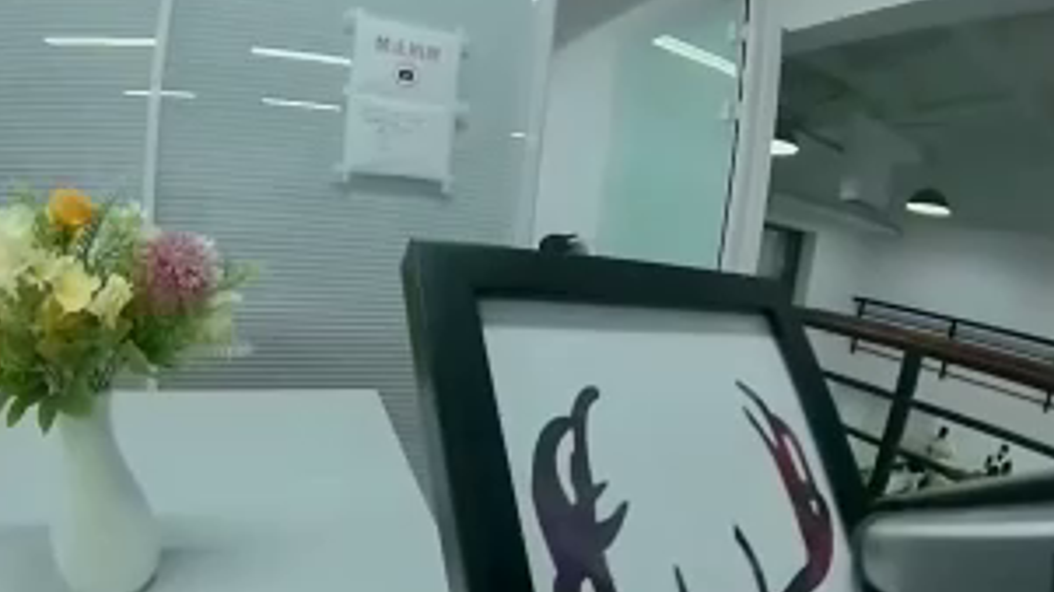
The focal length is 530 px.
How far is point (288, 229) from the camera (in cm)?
141.2
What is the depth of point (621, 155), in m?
2.570
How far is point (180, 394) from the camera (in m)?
0.951
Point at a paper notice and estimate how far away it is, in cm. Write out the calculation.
Pixel: (397, 117)
Edges: (347, 95), (459, 107)
Span in the image = sqrt((459 - 347)^2 + (107 - 95)^2) = 113 px
Physical span ≈ 32.6 cm
Depth = focal length * physical span / span in the image = 530 * 32.6 / 113 = 152.9 cm
